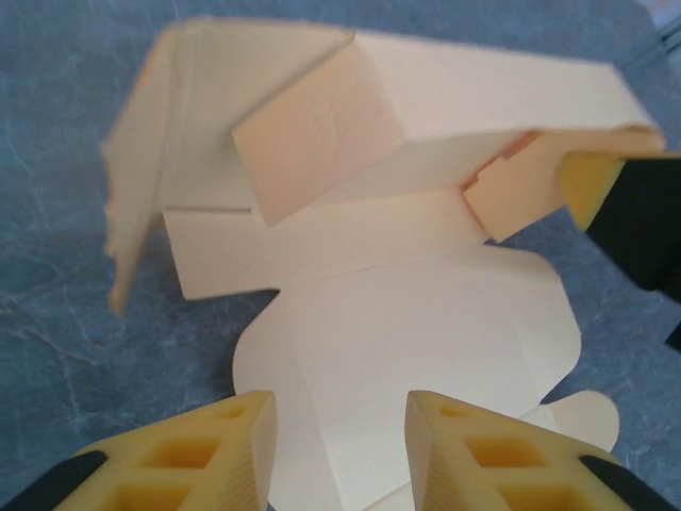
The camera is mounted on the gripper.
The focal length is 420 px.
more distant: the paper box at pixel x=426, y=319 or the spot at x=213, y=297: the paper box at pixel x=426, y=319
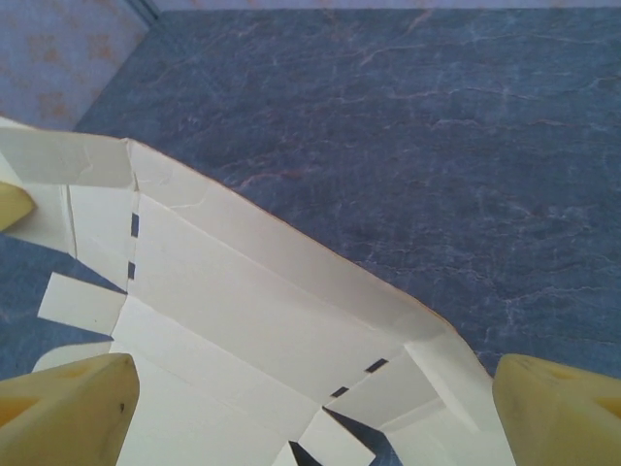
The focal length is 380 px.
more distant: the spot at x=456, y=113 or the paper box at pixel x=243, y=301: the spot at x=456, y=113
